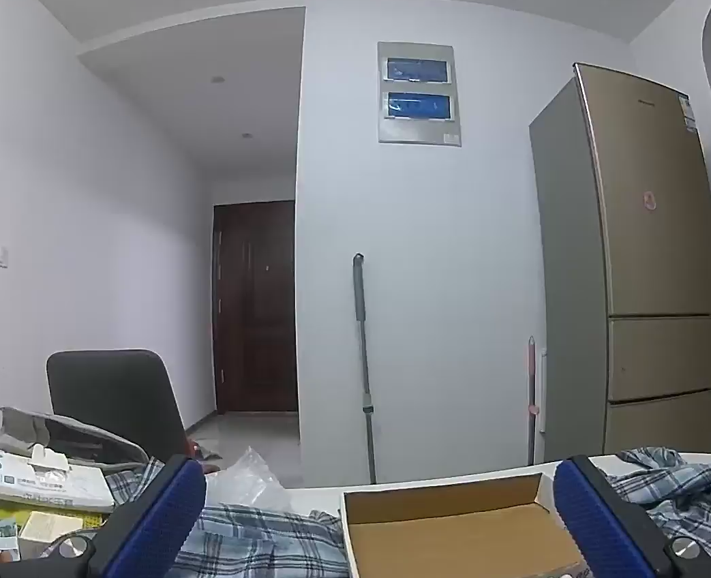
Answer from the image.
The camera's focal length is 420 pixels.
The distance from the camera to the spot at x=339, y=153 is 1.56 m.
The spot at x=95, y=300 sits 2.07 m from the camera.
Relative to the camera, the spot at x=320, y=86 sits at a depth of 1.58 m.
The estimated depth of the spot at x=477, y=362 from the camera is 1.48 m.
Comparing how far the spot at x=99, y=189 and the spot at x=410, y=87 are from the camera, the farther is the spot at x=99, y=189.
The estimated depth of the spot at x=448, y=17 from the camera is 1.62 m.
In the real scene, the spot at x=410, y=87 and the spot at x=320, y=86 are separated by 0.36 m, point to point.
